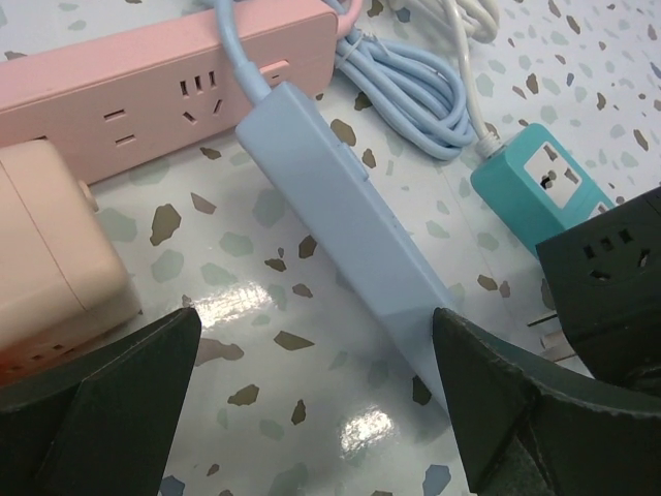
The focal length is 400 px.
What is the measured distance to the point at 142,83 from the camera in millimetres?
154

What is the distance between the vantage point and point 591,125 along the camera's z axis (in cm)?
31.8

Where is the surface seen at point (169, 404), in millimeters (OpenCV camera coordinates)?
(-51, 46, 121)

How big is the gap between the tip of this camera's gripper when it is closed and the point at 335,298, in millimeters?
52

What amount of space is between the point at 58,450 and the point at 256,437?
106 mm

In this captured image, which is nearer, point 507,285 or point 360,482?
point 360,482

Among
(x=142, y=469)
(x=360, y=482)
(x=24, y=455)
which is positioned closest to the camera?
(x=24, y=455)

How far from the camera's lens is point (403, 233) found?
0.15 metres

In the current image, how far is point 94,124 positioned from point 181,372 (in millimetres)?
100

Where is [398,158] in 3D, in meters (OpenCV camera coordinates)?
(0.036, -0.055, 0.240)

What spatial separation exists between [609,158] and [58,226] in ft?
1.18

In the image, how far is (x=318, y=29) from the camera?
18.6 cm

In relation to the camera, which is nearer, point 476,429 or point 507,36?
point 476,429

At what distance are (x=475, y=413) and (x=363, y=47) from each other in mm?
200

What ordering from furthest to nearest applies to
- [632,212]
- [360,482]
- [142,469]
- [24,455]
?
[360,482]
[632,212]
[142,469]
[24,455]

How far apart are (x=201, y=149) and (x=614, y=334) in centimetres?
18.8

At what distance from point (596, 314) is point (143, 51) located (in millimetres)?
184

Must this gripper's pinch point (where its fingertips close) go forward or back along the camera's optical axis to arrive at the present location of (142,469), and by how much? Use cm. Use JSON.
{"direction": "back", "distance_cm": 4.5}

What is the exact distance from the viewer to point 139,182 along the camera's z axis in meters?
0.18

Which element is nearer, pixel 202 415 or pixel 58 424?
pixel 58 424

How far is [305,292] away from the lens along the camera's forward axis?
7.67 inches

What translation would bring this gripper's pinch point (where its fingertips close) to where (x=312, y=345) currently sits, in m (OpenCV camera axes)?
(-0.003, 0.020, 0.040)

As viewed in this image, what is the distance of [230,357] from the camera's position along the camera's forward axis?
0.573 ft

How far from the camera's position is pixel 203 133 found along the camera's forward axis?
19.4 centimetres

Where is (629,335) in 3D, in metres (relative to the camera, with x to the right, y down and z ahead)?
(0.091, 0.026, 0.124)

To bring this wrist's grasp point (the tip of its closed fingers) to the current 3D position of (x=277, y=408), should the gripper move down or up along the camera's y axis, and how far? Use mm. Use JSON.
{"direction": "down", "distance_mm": 44}

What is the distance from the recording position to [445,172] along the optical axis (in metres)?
0.25
